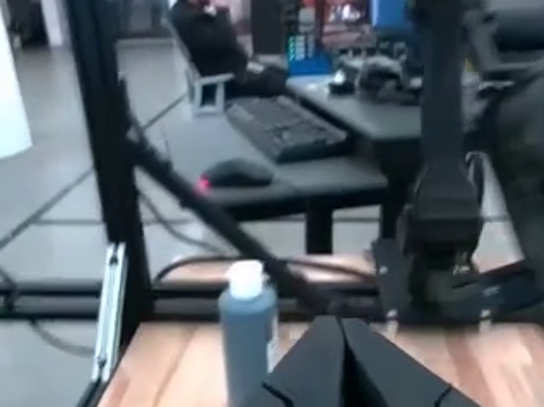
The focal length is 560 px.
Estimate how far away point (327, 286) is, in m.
0.705
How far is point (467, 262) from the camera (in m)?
0.666
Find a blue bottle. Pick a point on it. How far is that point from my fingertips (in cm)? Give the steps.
Where the fingertips would meet: pixel (340, 339), depth: about 10.9 cm
Blue bottle: pixel (247, 337), depth: about 46.6 cm
Forward = object depth - fingertip depth = 46.6 - 10.9 = 35.7 cm
Right of the fingertips: about -4.4 cm
Down from the fingertips: about 6.0 cm
Distance = sqrt(forward^2 + right^2 + down^2) = sqrt(35.7^2 + (-4.4)^2 + 6.0^2) = 36.5 cm
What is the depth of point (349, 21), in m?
3.794
